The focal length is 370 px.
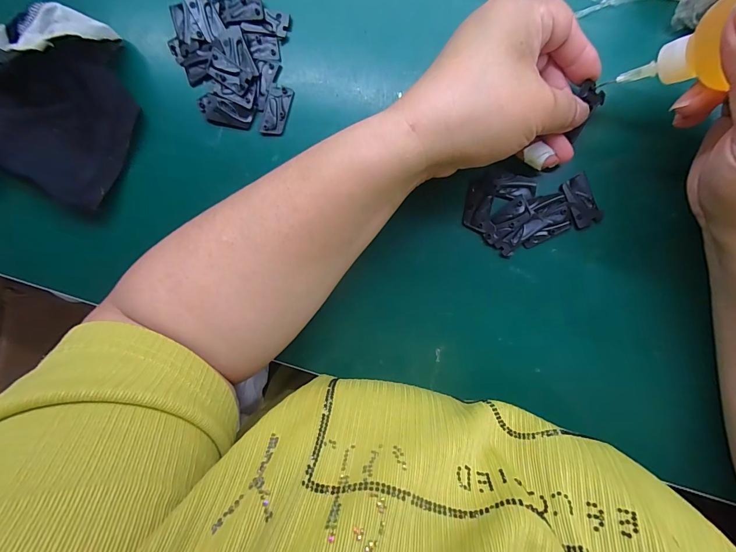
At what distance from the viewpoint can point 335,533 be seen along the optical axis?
13.9cm

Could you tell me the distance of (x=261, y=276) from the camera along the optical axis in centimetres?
20.1

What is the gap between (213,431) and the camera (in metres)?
0.18

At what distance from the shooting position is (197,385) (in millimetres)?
190

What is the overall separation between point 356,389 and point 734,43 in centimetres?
23.4

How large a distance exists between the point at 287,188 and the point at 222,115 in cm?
11.6

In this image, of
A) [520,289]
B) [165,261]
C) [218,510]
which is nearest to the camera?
[218,510]

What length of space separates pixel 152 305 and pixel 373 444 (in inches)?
5.49

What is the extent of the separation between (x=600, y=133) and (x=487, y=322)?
0.473 ft

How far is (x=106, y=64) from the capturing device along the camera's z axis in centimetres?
26.2

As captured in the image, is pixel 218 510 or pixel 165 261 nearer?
pixel 218 510

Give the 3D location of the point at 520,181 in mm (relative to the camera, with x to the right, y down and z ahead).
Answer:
(102, -63, 245)

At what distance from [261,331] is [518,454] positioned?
0.16 meters

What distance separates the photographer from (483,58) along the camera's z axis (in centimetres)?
17.5

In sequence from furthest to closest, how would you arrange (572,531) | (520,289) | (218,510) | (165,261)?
(520,289)
(165,261)
(572,531)
(218,510)

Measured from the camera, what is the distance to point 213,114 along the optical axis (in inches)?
10.40

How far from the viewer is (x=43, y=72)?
24.4cm

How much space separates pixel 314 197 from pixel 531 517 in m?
0.18

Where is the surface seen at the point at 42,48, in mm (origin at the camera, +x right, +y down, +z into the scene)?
(-198, -139, 223)

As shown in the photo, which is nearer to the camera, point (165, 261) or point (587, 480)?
point (587, 480)

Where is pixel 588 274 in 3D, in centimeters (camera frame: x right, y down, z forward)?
(15.0, -0.1, 25.0)

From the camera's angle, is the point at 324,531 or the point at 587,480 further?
the point at 587,480

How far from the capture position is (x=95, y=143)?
26.6cm
